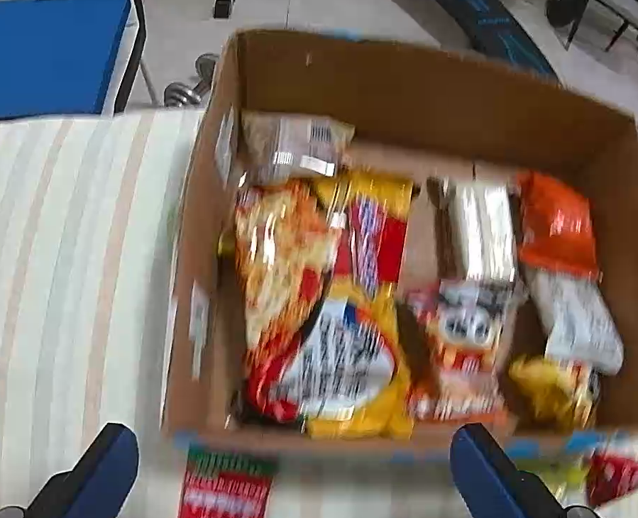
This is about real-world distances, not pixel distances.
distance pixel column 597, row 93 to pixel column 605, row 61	0.355 m
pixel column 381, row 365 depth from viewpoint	0.258 m
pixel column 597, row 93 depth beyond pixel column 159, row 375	1.240 m
